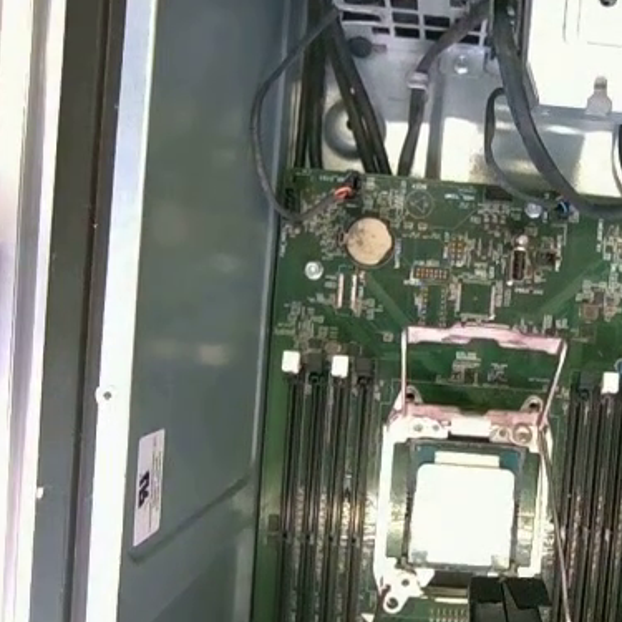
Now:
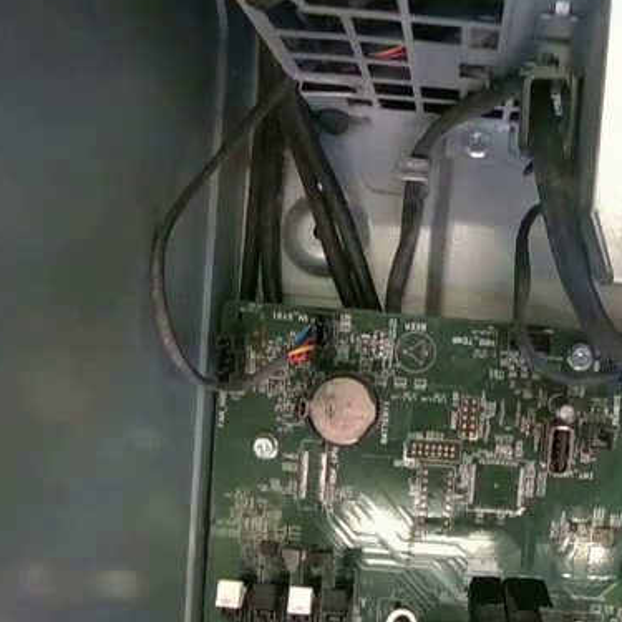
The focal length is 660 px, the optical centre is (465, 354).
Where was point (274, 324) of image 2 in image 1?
[320, 184]
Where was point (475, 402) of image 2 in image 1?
[460, 239]
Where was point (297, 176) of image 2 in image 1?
[335, 84]
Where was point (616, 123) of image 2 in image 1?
[540, 12]
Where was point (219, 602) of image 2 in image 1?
[284, 368]
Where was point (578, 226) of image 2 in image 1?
[520, 78]
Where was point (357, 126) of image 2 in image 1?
[376, 53]
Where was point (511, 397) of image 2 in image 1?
[486, 235]
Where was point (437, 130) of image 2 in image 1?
[434, 51]
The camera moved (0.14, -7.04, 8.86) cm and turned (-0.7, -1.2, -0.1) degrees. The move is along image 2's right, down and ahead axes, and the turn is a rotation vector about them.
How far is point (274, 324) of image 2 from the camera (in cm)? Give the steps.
Same point in image 1: (320, 184)
Lens distortion: small
With the camera's turn undone = (320, 184) rotated by (0.7, 1.2, 0.1) degrees = (334, 176)
Disparity in y = 176 − 324 = -148 px
Pixels from centre = 176 − 354 = -178 px
Depth = (focal length × move down − pixels from centre × move ahead) / disparity = (660 × (-7.04) − (-178) × 8.86) / (-148) = (-4646.4 − (-1577.08)) / (-148) = -3069.32 / (-148) = 20.7 cm
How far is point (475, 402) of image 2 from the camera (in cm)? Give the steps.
Same point in image 1: (460, 239)
Lens distortion: small
With the camera's turn undone = (460, 239) rotated by (0.7, 1.2, 0.1) degrees = (474, 231)
Disparity in y = 231 − 402 = -171 px
Pixels from centre = 231 − 354 = -123 px
Depth = (focal length × move down − pixels from centre × move ahead) / disparity = (660 × (-7.04) − (-123) × 8.86) / (-171) = (-4646.4 − (-1089.78)) / (-171) = -3556.62 / (-171) = 20.8 cm
